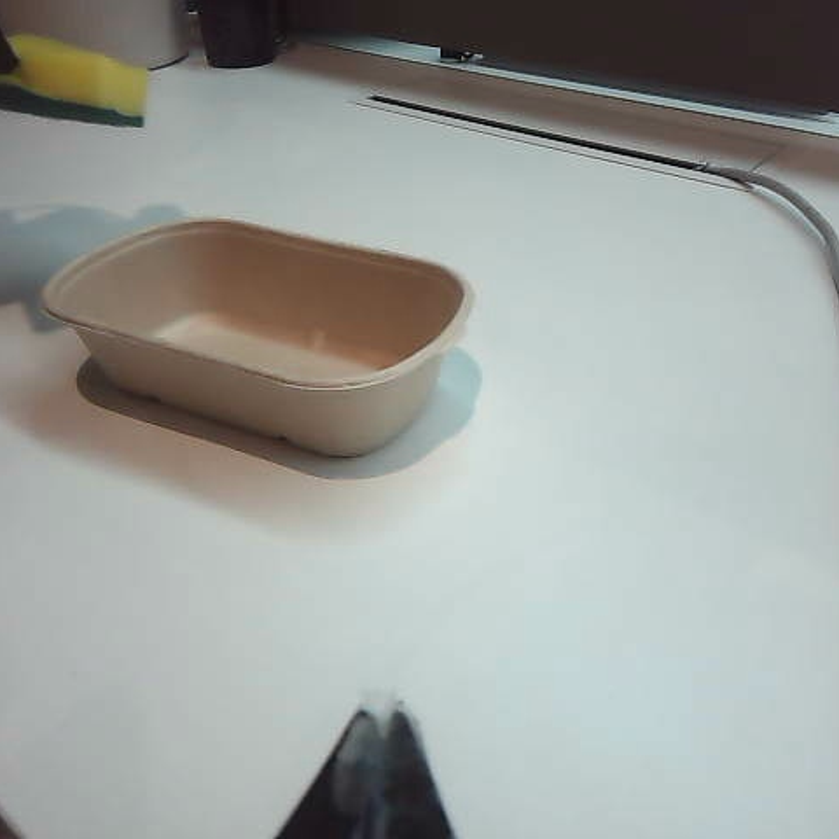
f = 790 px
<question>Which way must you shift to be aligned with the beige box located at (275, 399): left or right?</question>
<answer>My answer: left.</answer>
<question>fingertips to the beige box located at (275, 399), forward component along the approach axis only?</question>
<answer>20.0 cm or so.</answer>
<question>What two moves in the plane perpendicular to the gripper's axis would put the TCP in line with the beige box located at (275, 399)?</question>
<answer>It's 6.2 cm to the left and 7.2 cm down.</answer>
